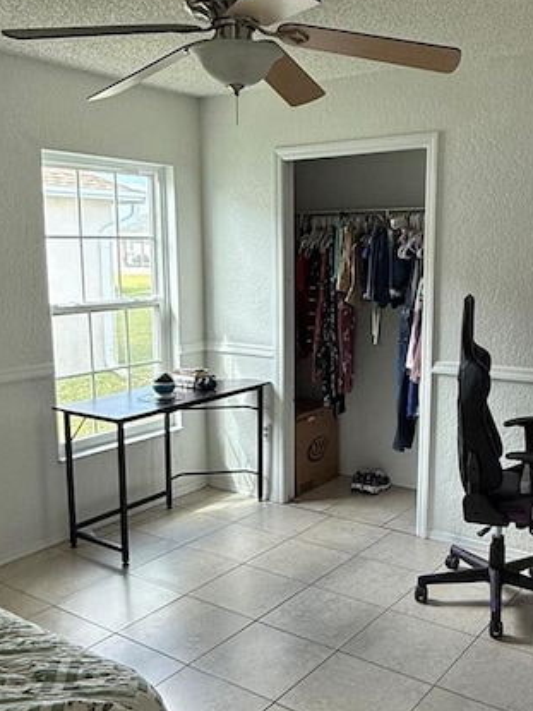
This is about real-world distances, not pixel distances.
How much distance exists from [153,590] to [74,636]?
0.47 m

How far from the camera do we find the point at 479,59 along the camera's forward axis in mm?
3307

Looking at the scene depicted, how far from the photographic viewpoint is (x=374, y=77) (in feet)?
12.1

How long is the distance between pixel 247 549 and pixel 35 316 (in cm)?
159

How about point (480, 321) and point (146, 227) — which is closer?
point (480, 321)

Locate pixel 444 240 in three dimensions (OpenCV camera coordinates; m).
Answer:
(0.89, -0.56, 3.57)

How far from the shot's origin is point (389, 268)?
4080mm

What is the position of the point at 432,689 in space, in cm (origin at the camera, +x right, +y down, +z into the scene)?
(58, 117, 248)

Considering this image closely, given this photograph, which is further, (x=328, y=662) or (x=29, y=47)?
(x=29, y=47)

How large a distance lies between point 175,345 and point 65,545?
1.36 m

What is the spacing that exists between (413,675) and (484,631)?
46 centimetres

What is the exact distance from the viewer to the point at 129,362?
431 cm

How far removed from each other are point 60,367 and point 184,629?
5.31 feet

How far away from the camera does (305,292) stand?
4.50m

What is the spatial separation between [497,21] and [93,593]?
2.94 meters

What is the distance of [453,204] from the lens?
352cm

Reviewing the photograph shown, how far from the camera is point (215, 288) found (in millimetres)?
4594

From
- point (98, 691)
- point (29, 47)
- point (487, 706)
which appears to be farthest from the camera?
point (29, 47)

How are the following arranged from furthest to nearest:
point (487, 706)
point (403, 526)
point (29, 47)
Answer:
point (403, 526)
point (29, 47)
point (487, 706)

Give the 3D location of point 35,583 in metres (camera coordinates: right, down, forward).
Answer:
(-1.06, 1.06, 3.36)

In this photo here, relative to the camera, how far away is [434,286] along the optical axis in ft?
11.9

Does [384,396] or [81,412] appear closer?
[81,412]

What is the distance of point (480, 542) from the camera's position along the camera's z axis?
11.9 feet
